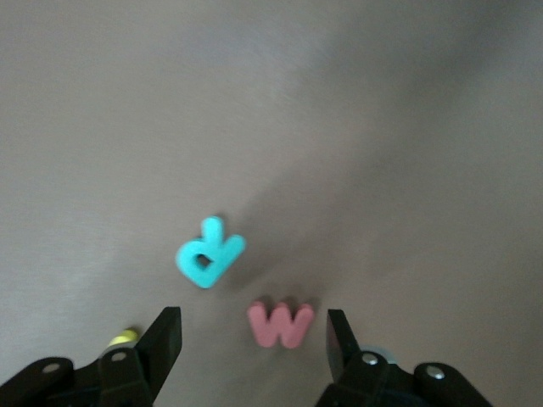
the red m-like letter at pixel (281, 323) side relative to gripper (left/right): Right
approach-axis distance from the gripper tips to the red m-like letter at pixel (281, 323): 0.019 meters
